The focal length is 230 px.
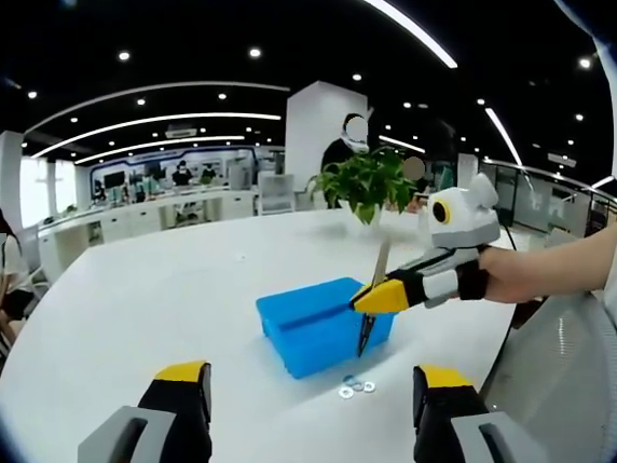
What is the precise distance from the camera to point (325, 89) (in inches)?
117.85

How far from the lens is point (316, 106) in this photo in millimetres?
3054

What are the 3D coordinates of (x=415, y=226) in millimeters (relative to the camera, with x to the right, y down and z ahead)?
(534, -36, 1049)

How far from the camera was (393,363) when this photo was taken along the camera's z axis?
0.241 metres

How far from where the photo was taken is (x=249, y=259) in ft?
1.952

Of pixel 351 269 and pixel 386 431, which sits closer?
pixel 386 431

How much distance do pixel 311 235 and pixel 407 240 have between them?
362mm

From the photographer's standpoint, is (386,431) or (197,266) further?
(197,266)

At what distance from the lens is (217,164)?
483.3 cm

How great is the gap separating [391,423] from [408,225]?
1030 millimetres

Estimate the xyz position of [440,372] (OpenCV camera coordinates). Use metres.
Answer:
(0.065, 0.068, 0.082)

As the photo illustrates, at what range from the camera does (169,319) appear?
1.034 ft

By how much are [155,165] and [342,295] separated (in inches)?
222.31

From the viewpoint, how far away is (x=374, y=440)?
0.137 metres

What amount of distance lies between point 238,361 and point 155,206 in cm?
258.1

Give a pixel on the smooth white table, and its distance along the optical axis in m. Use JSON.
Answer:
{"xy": [152, 300], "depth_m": 0.368}

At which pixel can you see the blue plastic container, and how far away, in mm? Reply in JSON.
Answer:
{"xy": [318, 325], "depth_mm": 321}

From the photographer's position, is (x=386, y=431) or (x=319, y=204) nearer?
(x=386, y=431)

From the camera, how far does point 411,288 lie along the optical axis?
0.180 metres
